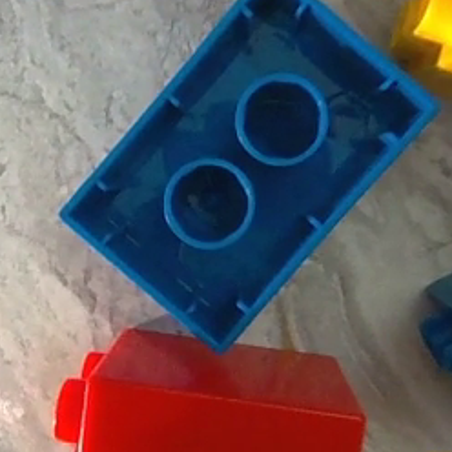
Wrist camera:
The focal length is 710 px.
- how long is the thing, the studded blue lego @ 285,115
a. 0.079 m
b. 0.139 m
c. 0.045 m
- c
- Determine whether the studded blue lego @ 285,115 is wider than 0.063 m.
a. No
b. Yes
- a
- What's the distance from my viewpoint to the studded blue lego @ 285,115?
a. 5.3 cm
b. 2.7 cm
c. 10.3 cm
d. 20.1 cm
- c
